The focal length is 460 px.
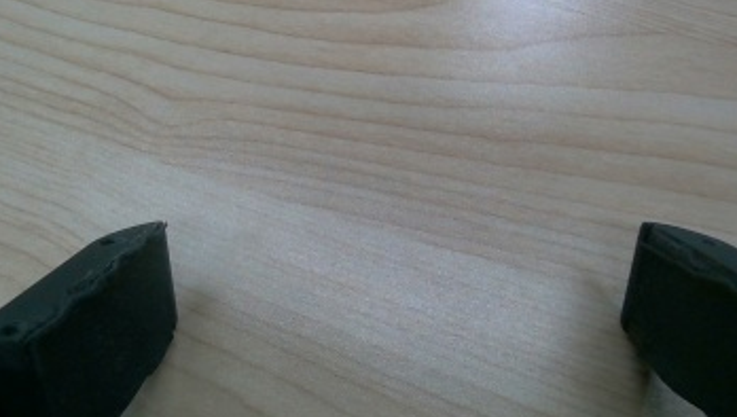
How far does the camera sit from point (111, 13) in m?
0.136

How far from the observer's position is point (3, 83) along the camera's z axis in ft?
0.403

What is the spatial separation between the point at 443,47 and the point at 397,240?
0.200 feet

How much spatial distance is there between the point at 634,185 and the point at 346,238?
7.0 cm

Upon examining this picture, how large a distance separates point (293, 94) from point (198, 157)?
0.098 feet

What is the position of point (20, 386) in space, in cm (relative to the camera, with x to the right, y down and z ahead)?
(-4.1, 2.1, 5.3)

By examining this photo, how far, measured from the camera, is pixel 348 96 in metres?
0.122

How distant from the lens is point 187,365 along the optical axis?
0.297 ft

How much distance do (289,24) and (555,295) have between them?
0.336ft

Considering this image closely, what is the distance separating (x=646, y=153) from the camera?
115mm

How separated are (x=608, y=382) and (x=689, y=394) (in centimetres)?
2.0

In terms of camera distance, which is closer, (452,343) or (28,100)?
(452,343)

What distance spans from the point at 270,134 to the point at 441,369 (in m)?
0.069

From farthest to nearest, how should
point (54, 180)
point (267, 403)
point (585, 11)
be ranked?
point (585, 11) → point (54, 180) → point (267, 403)

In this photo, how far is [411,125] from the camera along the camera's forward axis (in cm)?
11.8

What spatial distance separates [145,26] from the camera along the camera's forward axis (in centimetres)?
13.3

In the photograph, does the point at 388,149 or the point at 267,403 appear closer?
the point at 267,403

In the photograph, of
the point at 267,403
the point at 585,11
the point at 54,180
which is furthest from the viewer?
the point at 585,11

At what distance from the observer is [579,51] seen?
130 millimetres

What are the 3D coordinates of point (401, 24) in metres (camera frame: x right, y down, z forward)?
(0.010, -0.054, 0.134)

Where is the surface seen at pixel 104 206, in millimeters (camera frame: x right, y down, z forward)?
(-62, 0, 106)

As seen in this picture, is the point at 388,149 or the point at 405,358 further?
the point at 388,149

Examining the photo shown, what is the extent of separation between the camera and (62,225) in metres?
0.104
